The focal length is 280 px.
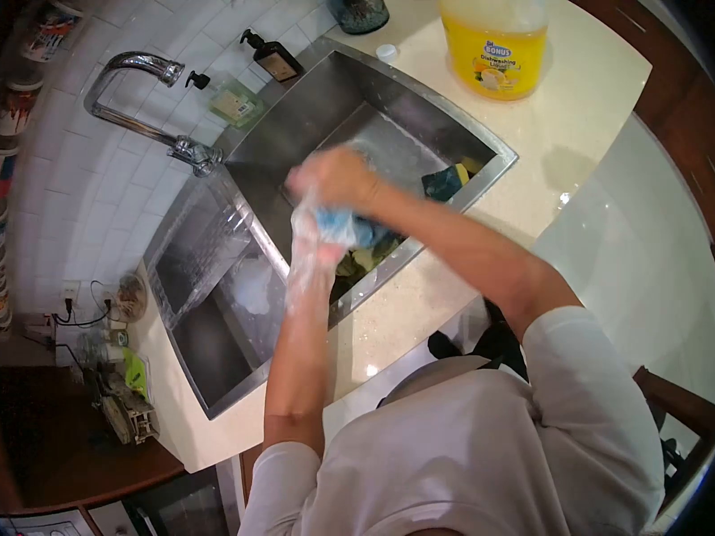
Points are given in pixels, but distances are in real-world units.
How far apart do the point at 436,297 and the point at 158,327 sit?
684 mm

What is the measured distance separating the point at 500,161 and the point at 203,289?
1.970 ft

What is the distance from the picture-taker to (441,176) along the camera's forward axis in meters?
0.507

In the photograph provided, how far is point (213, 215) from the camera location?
60.6 centimetres

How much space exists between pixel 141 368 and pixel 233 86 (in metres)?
0.816

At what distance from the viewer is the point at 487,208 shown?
13.57 inches

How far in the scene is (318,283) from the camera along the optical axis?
34.7 cm

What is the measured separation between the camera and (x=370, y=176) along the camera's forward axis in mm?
334

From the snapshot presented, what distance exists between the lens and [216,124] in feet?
1.722

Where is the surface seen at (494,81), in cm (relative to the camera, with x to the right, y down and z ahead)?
(20.2, -26.3, 29.1)

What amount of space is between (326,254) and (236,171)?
0.622 metres

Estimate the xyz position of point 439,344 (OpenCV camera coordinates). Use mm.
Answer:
(381, 349, 1203)

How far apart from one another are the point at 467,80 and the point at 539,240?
26.7 cm

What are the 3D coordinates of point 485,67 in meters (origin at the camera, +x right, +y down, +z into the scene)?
(0.180, -0.269, 0.270)

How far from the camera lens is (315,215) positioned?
34.9 cm

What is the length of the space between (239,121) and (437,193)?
0.458m

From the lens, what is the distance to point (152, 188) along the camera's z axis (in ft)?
1.722

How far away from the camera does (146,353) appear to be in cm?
61.0
